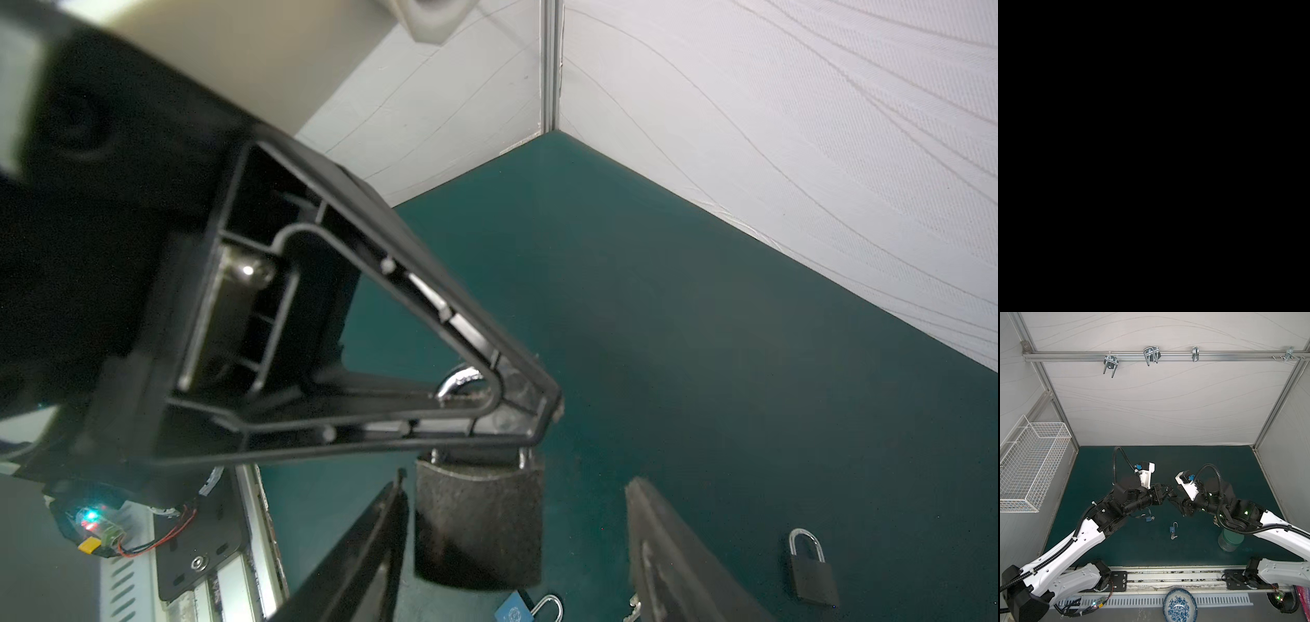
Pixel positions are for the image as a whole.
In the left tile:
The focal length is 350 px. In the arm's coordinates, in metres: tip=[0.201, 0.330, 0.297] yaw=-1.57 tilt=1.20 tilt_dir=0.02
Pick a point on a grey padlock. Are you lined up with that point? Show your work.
Grey padlock: at (479, 522)
Where the gripper would land if lowered vertically: (514, 499)
Error right in the image ≈ -0.008 m
Error up in the image ≈ -0.006 m
Image right, in the arm's axes = (cos(yaw), sin(yaw)) = (cos(-1.57), sin(-1.57)) = (0.001, -1.000)
Image up, in the arm's axes = (-sin(yaw), cos(yaw)) = (1.000, 0.001)
Move = error right × image right + error up × image up = -0.008 × (0.001, -1.000) + (-0.006) × (1.000, 0.001) = (-0.006, 0.008) m
New position = tip + move = (0.201, 0.330) + (-0.006, 0.008) = (0.195, 0.338) m
Length of the move = √((-0.006)² + 0.008²) = 0.010 m
Lined up (within 0.02 m)? 0.010 < 0.02, so yes
